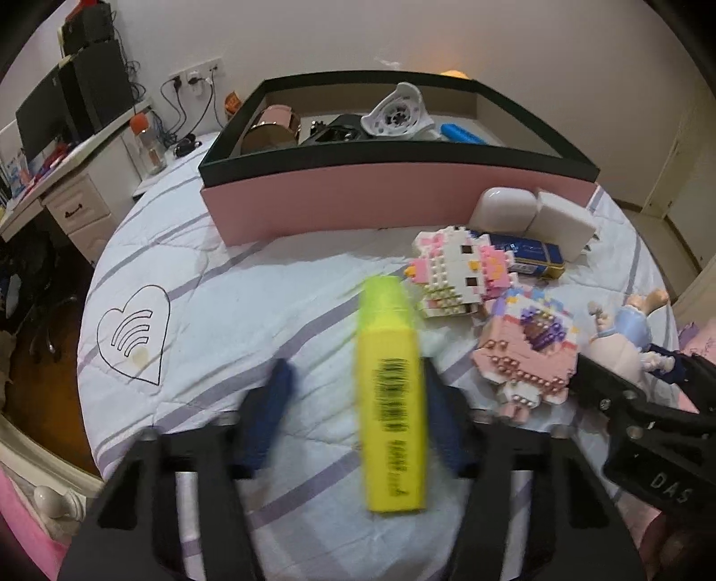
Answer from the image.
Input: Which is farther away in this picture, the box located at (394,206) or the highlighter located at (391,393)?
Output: the box
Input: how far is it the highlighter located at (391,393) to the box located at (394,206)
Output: 4.2 inches
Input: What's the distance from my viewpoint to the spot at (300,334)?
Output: 5.0 inches
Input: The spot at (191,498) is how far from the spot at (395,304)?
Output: 5.0 inches
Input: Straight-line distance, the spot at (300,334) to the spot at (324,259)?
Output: 1.8 inches
